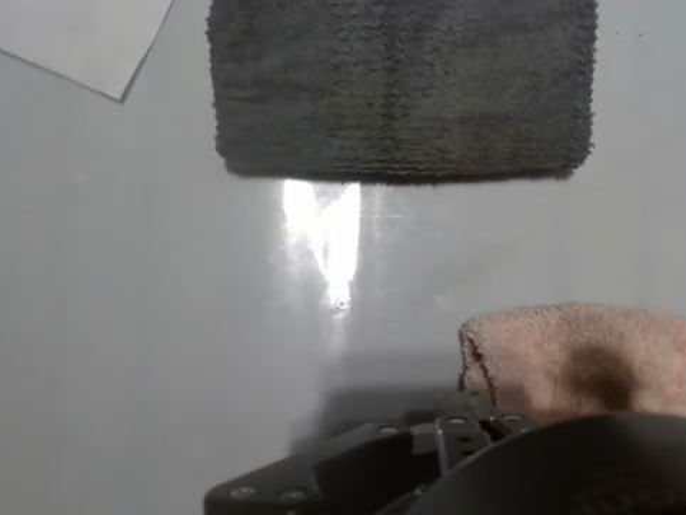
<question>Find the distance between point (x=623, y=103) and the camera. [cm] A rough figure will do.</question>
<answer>36</answer>
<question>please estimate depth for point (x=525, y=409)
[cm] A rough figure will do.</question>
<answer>31</answer>
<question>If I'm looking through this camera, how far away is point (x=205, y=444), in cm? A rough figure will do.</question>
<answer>35</answer>
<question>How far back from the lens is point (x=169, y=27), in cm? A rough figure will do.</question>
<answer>36</answer>
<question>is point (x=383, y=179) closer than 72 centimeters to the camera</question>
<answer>yes</answer>
